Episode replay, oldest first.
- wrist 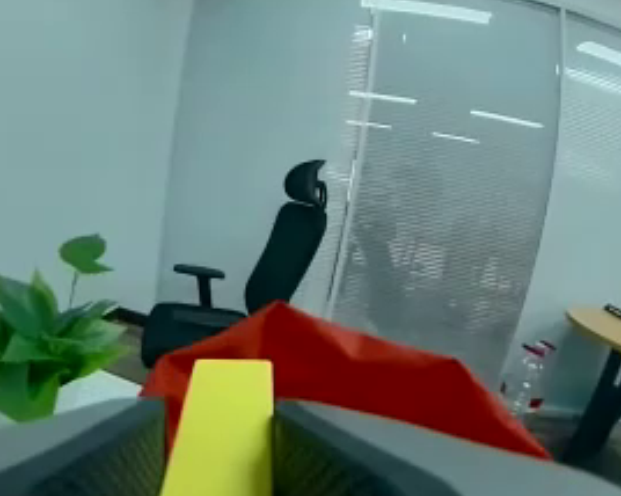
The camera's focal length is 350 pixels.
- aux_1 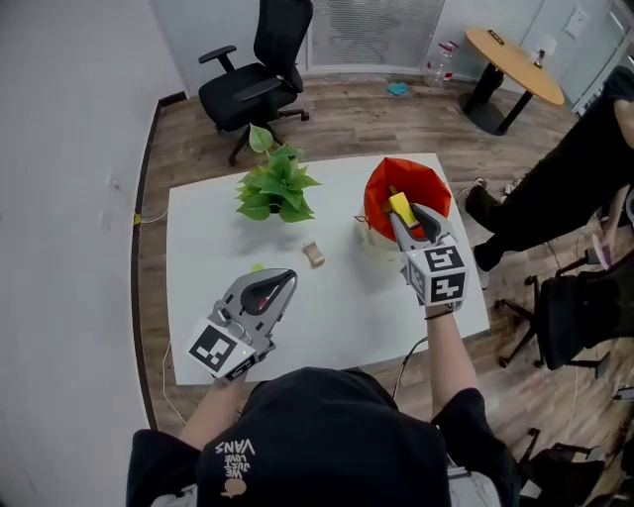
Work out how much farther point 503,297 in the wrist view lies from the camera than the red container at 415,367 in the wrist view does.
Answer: roughly 1.77 m
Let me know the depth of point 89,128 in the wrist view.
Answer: roughly 1.49 m
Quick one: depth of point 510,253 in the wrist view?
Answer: roughly 1.90 m
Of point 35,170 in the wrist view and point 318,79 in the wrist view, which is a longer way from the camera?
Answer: point 318,79 in the wrist view
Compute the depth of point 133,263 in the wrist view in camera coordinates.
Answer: roughly 2.03 m
